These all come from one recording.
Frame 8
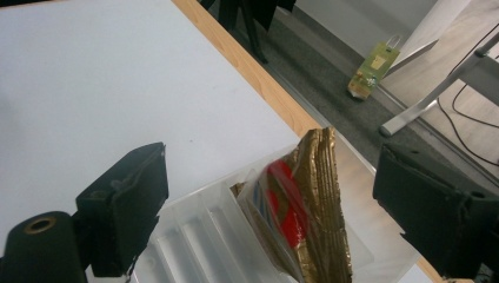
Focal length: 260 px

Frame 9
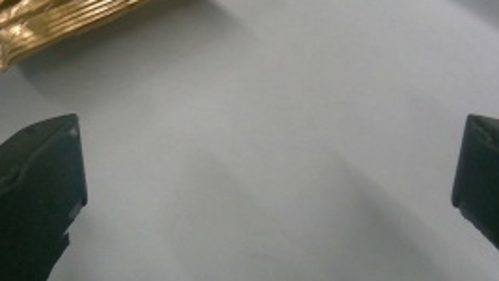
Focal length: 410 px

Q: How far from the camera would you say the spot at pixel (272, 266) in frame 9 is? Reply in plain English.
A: The camera is 123 millimeters from the spot at pixel (272, 266) in frame 9.
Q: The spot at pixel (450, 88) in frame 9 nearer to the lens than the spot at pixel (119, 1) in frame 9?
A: No.
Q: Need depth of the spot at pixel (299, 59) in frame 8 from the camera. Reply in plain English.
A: I'd estimate 1488 millimeters.
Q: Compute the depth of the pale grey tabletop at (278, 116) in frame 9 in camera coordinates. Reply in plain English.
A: Its depth is about 140 millimeters.
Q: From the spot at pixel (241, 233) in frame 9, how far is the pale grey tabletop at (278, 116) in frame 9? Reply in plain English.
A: That's roughly 41 millimeters.
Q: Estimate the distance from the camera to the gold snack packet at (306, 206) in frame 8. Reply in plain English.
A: The gold snack packet at (306, 206) in frame 8 sits about 107 millimeters away.
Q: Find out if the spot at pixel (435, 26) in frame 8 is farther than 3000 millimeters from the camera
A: No.
